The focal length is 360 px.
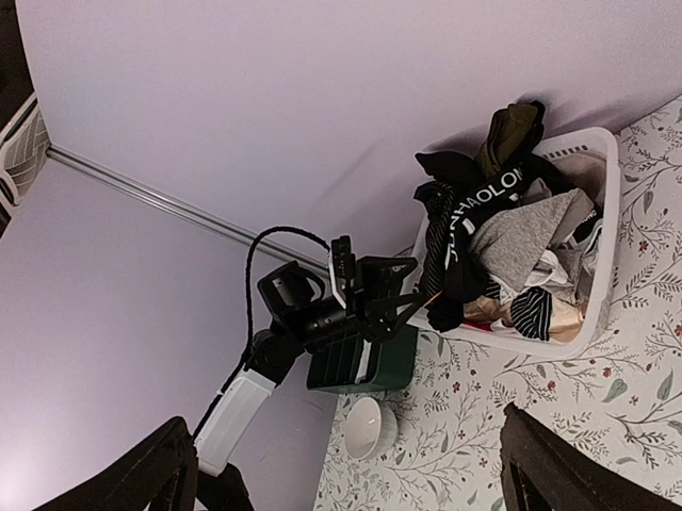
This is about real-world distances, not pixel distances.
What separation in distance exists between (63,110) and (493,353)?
96.6 cm

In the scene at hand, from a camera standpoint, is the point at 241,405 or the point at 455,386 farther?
the point at 455,386

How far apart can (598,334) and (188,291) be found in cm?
82.3

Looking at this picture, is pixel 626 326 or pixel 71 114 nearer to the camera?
pixel 626 326

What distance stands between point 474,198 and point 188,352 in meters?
0.695

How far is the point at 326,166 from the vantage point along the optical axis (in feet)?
2.103

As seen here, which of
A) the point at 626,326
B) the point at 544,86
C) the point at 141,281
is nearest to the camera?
the point at 626,326

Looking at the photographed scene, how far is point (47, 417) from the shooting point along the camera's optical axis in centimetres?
55.7

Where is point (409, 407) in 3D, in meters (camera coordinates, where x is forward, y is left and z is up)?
(0.602, -0.119, -0.274)

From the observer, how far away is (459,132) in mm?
503

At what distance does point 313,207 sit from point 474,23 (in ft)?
1.634

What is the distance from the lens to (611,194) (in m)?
0.291

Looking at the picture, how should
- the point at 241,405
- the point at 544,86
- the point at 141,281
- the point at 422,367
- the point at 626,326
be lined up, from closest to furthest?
1. the point at 626,326
2. the point at 544,86
3. the point at 241,405
4. the point at 422,367
5. the point at 141,281

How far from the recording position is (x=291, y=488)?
2.515 ft

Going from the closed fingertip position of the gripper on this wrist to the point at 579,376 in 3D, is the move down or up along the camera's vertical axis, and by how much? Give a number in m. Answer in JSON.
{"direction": "down", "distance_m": 0.092}

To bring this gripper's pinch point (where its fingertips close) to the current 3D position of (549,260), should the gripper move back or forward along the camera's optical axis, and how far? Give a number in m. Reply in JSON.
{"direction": "forward", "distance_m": 0.250}

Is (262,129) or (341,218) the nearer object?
(262,129)

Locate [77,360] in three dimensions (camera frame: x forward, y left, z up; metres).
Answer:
(0.638, 0.593, -0.239)

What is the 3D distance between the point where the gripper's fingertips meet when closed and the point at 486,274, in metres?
0.362

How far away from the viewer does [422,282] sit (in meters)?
0.504

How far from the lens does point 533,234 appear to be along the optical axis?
0.354 m

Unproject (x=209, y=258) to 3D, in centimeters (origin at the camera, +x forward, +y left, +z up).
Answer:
(87.4, 33.6, -1.2)

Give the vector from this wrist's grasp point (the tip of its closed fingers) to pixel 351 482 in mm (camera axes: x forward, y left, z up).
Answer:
(547, -15, -415)

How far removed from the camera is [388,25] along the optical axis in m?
0.379

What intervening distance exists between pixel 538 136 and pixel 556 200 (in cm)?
10.0

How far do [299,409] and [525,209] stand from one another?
730 millimetres

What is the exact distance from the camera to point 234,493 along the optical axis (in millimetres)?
441
